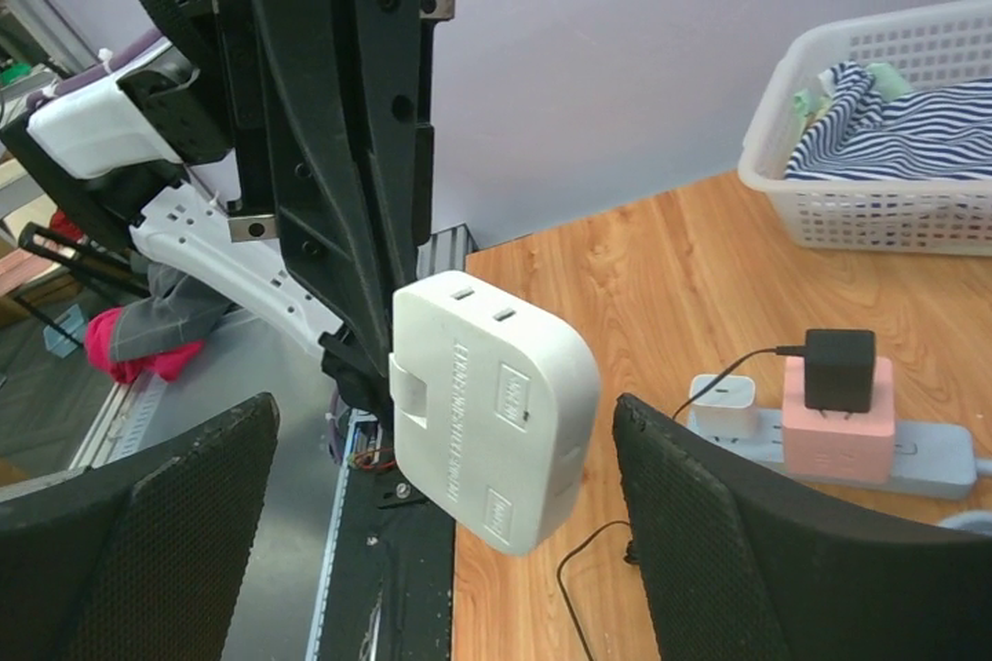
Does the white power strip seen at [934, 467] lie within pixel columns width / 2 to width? Yes
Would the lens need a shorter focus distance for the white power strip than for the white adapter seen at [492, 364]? No
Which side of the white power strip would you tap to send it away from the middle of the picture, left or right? Left
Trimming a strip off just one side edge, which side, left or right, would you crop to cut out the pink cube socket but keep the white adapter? Right
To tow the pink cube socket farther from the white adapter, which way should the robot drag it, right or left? Right
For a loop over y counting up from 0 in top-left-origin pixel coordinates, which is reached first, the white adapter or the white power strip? The white adapter
